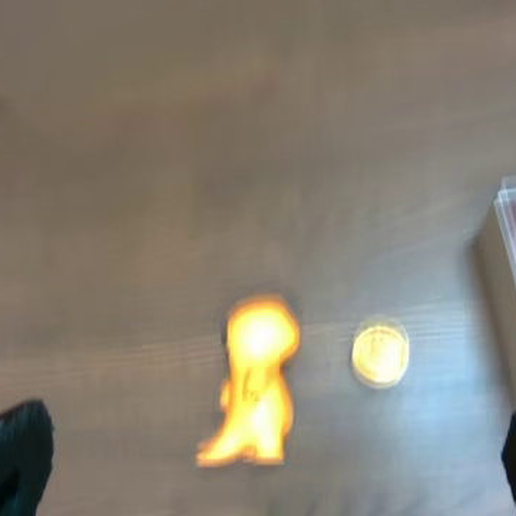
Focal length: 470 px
Prompt: Does the TCP fall short of the orange toy at (255, 399) after 40 cm along its heading?
Response: No.

Prompt: Robot self-check: advance 47 cm in gripper direction; still short of the yellow disc?
Response: No.

Prompt: The orange toy at (255, 399) is to the right of the end effector, true?
Response: No.

